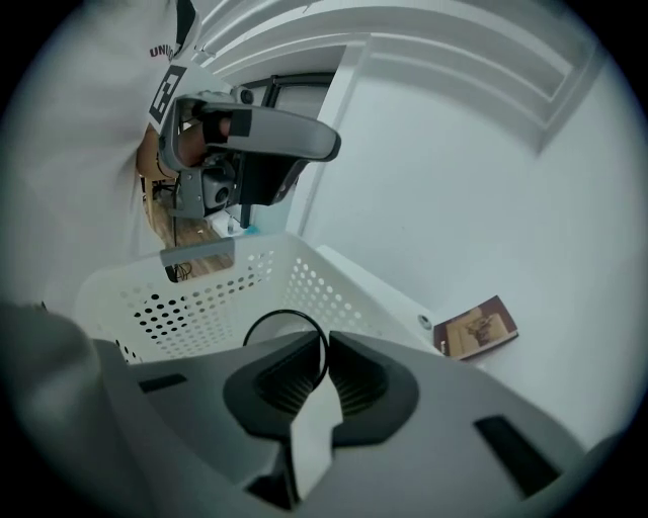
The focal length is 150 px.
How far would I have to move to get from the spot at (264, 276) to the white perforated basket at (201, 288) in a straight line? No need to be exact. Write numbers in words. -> Four inches
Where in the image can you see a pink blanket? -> Not in this picture
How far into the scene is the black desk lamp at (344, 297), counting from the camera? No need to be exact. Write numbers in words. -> Not in view
